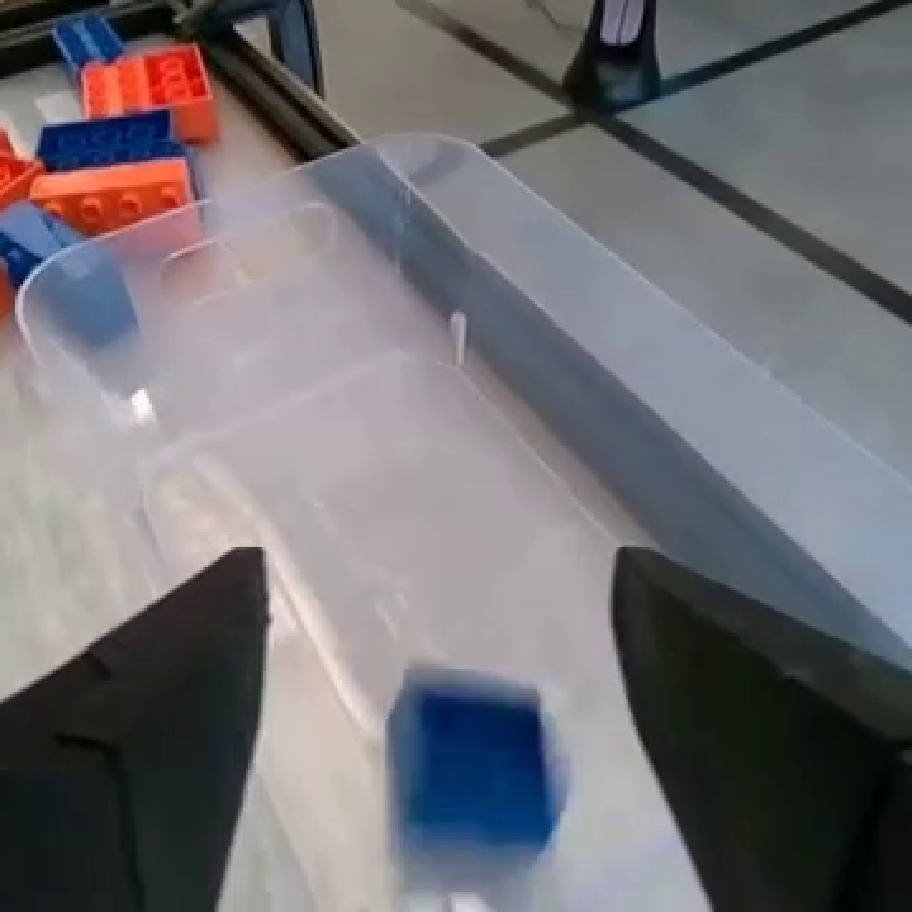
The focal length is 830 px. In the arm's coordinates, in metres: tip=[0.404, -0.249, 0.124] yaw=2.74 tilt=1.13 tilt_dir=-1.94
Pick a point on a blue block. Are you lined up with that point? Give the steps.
Blue block: at (467, 758)
Going straight down, the gripper lands at: (426, 881)
Offset right in the image ≈ 0.010 m
Offset up in the image ≈ 0.016 m
Image right, in the arm's axes = (cos(yaw), sin(yaw)) = (cos(2.74), sin(2.74)) = (-0.920, 0.391)
Image up, in the arm's axes = (-sin(yaw), cos(yaw)) = (-0.391, -0.920)
Move = offset right * image right + offset up * image up = 0.010 * (-0.920, 0.391) + 0.016 * (-0.391, -0.920) = (-0.015, -0.011) m
New position = tip + move = (0.404, -0.249) + (-0.015, -0.011) = (0.389, -0.260) m
Length of the move = sqrt((-0.015)^2 + (-0.011)^2) = 0.019 m
Lined up (within 0.02 m)? 0.019 < 0.02, so yes
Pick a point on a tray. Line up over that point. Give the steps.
Tray: at (685, 457)
Going straight down, the gripper lands at: (426, 881)
Offset right in the image ≈ 0.079 m
Offset up in the image ≈ 0.100 m
Image right, in the arm's axes = (cos(yaw), sin(yaw)) = (cos(2.74), sin(2.74)) = (-0.920, 0.391)
Image up, in the arm's axes = (-sin(yaw), cos(yaw)) = (-0.391, -0.920)
Move = offset right * image right + offset up * image up = 0.079 * (-0.920, 0.391) + 0.100 * (-0.391, -0.920) = (-0.112, -0.061) m
New position = tip + move = (0.404, -0.249) + (-0.112, -0.061) = (0.292, -0.310) m
Length of the move = sqrt((-0.112)^2 + (-0.061)^2) = 0.128 m
Lined up before the move (within 0.02 m)? 0.128 >= 0.02, so no
